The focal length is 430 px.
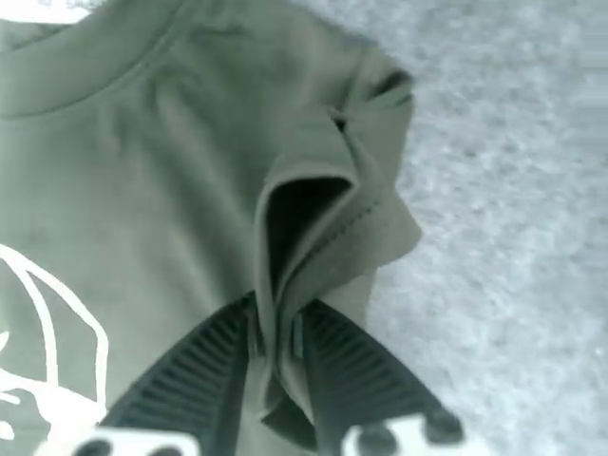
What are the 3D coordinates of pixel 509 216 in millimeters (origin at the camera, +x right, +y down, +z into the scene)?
(73, -4, 152)

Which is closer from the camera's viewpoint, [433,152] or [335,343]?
[335,343]

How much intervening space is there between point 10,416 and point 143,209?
11.4 centimetres

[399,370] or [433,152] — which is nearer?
[399,370]

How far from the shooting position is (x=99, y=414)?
18.0 centimetres

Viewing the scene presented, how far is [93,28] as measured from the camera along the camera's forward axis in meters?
0.141

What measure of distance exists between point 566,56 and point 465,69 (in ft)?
0.102

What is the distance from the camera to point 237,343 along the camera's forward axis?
0.106 metres

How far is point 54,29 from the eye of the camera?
0.469 ft

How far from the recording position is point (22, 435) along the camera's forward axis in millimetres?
184

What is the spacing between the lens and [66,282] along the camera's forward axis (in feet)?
0.541

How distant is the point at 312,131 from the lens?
14.1 cm

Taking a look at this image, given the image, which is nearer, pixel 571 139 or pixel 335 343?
pixel 335 343

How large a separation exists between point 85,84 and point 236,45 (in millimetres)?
53

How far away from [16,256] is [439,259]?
161mm

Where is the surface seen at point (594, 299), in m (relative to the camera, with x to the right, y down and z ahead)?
(0.105, 0.026, 0.154)

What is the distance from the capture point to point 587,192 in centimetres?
14.7

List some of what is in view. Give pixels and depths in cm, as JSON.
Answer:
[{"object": "olive shirt", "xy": [142, 171], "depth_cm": 15.0}]
